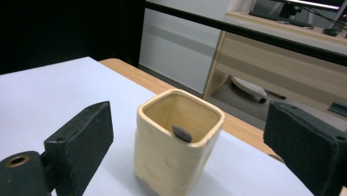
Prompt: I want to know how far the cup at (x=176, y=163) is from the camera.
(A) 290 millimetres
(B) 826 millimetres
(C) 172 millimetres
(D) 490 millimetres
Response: C

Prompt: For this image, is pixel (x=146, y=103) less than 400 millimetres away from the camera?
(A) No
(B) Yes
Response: B

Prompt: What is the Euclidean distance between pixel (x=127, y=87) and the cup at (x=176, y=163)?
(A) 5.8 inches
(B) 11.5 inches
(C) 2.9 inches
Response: B

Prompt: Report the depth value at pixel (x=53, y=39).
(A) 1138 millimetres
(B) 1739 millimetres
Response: A

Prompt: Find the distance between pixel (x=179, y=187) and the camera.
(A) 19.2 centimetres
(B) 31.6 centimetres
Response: A

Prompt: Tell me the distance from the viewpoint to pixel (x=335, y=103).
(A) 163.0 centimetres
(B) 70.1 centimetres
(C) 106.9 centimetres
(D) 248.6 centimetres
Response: C

